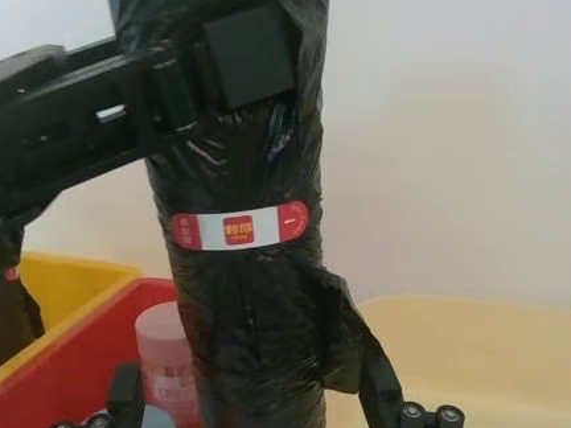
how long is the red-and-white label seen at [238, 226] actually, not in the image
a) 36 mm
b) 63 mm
a
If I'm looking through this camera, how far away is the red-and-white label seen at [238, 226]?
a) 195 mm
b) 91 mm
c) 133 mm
c
